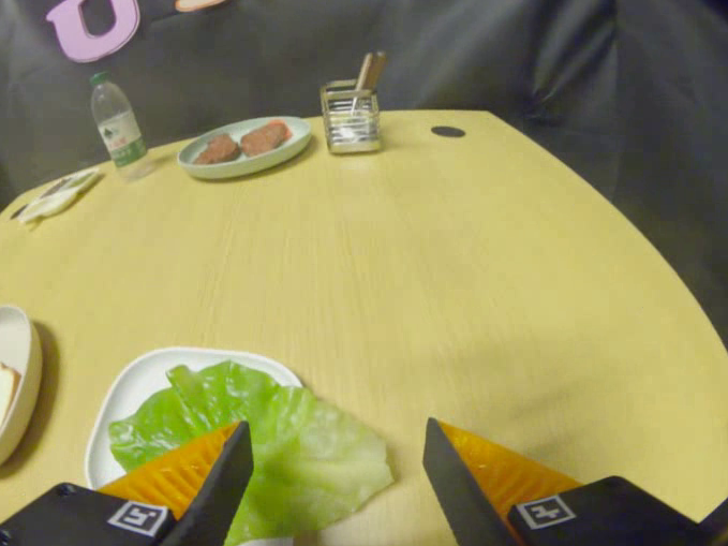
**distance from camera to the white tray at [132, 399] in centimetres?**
19.3 centimeters

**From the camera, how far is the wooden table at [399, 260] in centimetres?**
31.3 centimeters

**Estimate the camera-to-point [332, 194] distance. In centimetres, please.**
40.6 centimeters

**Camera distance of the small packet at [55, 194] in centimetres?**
49.3 centimeters

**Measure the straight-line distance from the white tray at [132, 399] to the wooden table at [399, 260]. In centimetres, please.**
25.5 centimeters

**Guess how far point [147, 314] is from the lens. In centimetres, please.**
26.8 centimeters

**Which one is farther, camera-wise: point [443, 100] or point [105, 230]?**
Point [443, 100]

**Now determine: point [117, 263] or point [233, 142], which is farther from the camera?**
Point [233, 142]

